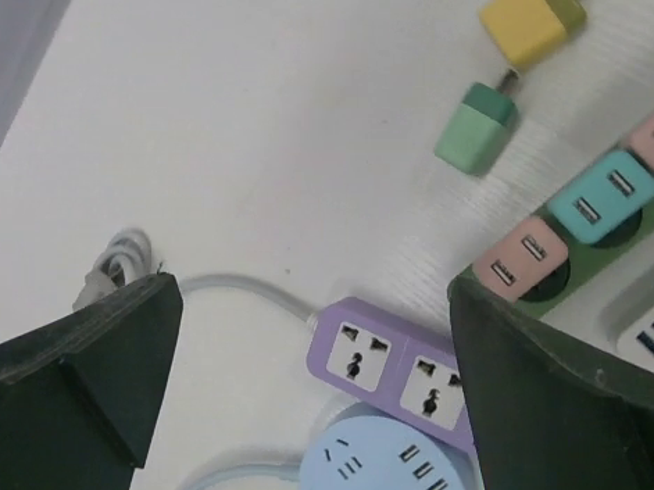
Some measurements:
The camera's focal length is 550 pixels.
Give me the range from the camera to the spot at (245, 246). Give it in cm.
39.0 centimeters.

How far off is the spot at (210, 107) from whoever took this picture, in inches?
15.6 inches.

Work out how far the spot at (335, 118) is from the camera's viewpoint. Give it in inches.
14.2 inches.

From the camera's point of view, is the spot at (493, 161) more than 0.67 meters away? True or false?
False.

